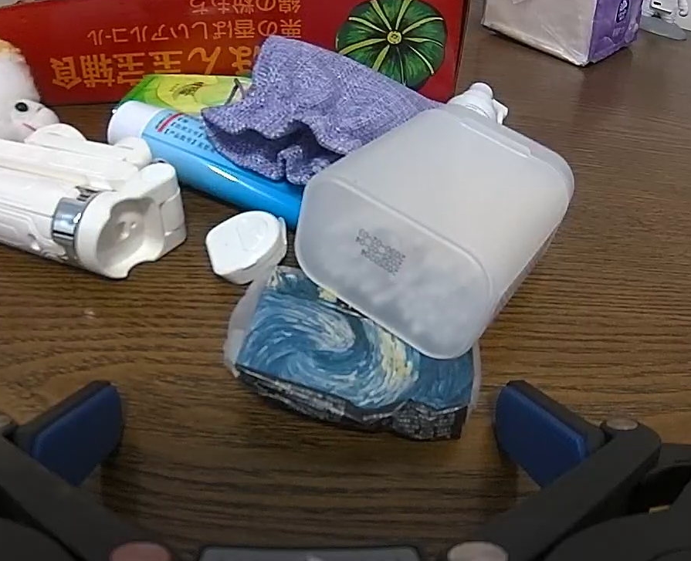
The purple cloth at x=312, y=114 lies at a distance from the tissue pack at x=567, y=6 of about 29.0 cm.
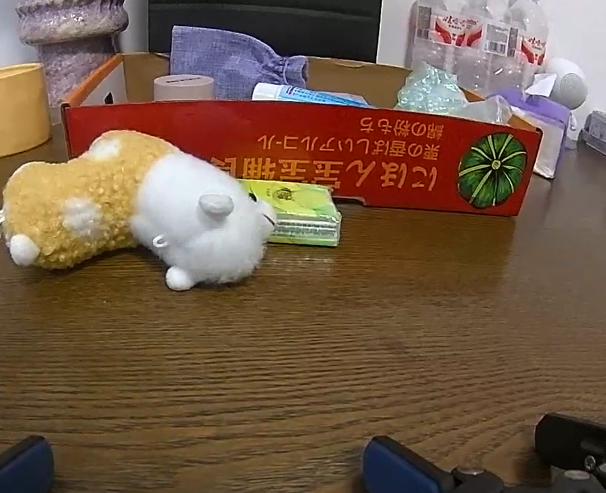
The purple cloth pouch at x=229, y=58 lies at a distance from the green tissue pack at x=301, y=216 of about 26.6 cm.
